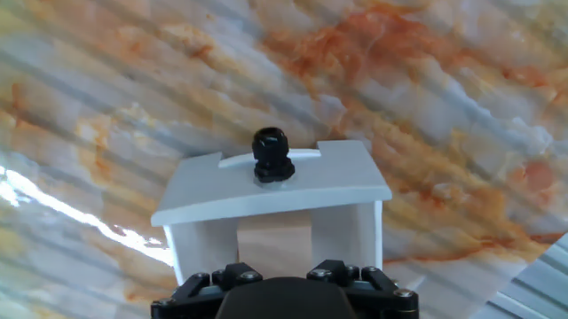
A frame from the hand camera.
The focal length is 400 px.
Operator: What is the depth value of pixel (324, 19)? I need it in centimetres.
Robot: Its depth is about 31.4 cm.
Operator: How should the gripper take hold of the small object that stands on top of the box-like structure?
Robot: The gripper should open its fingers, close them gently around the sides of the object, and avoid pushing against the structure beneath it.
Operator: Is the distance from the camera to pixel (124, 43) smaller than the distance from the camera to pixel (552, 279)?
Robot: yes
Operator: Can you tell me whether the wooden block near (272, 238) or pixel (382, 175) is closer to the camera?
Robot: The wooden block near (272, 238) is closer to the camera.
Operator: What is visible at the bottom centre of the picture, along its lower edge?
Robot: It is the black robotic gripper, with its jointed fingers partly in view.
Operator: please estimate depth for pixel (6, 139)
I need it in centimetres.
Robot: About 34.6 cm.
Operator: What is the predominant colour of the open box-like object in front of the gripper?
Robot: The open box-like object is predominantly white.
